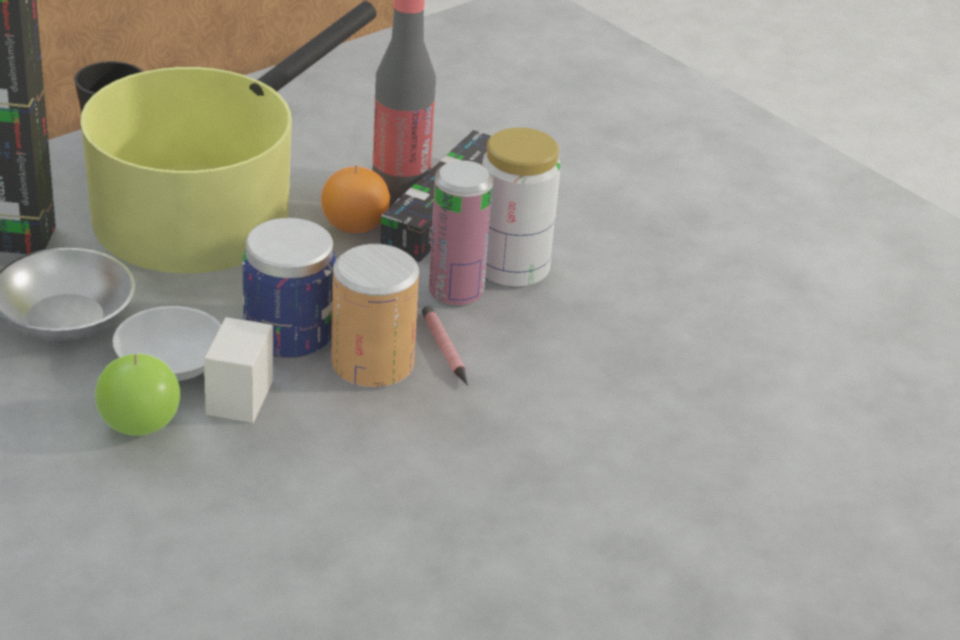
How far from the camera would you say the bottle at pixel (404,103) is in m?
1.8
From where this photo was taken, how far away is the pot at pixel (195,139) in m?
1.9
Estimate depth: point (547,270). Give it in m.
1.8
